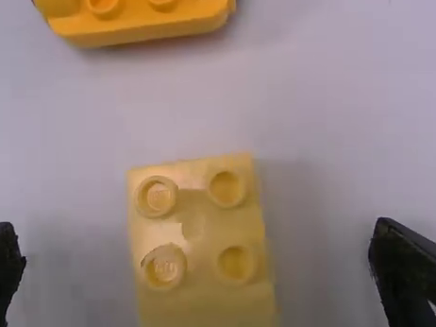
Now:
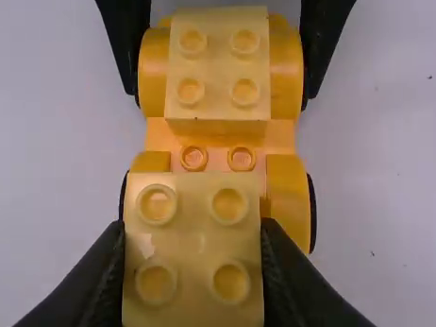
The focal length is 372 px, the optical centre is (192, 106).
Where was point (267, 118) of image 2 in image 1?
out of view
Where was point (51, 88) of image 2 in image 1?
out of view
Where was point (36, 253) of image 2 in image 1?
out of view
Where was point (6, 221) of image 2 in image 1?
out of view
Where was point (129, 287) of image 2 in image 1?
on the gripper
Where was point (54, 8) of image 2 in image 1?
out of view
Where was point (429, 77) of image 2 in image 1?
out of view
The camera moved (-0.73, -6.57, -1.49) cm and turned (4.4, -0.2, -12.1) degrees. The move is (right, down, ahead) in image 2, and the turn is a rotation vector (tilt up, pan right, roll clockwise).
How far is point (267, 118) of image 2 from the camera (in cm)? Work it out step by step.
Same point in image 1: out of view, so can't triangulate
Depth ≈ 10.2 cm
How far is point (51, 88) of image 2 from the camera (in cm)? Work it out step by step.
Same point in image 1: out of view, so can't triangulate
Depth ≈ 16.1 cm
